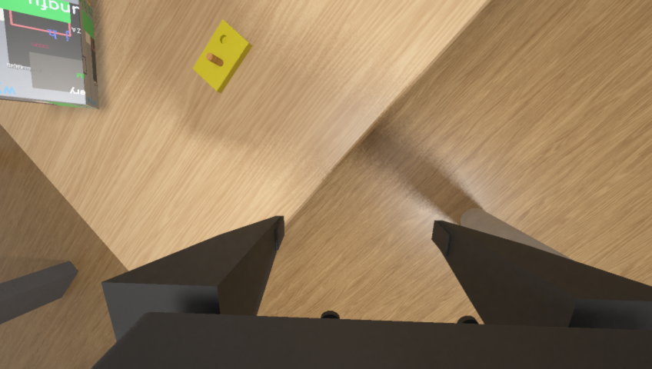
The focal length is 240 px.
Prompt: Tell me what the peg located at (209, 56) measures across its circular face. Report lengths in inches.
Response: 0.3

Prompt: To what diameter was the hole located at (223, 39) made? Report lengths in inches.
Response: 0.4

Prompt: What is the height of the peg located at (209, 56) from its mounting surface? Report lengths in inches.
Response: 0.7

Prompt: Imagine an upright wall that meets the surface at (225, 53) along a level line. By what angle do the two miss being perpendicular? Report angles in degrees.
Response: 0

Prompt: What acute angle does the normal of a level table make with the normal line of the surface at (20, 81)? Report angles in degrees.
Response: 42

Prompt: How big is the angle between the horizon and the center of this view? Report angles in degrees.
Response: 75

